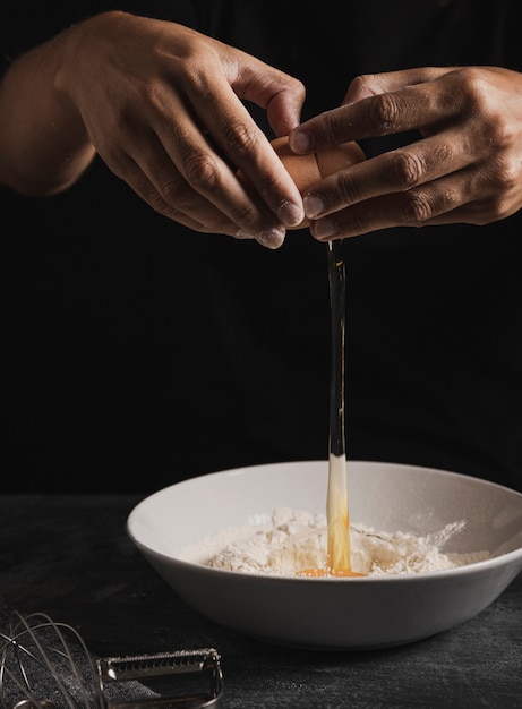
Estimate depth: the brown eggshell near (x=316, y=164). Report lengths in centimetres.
75.1 cm

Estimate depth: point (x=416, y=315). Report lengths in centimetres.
104.6 cm

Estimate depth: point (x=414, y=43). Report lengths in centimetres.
103.0 cm

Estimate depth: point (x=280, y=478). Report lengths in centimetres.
89.2 cm

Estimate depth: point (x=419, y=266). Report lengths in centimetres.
103.7 cm

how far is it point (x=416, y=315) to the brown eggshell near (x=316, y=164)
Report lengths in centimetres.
31.6 cm

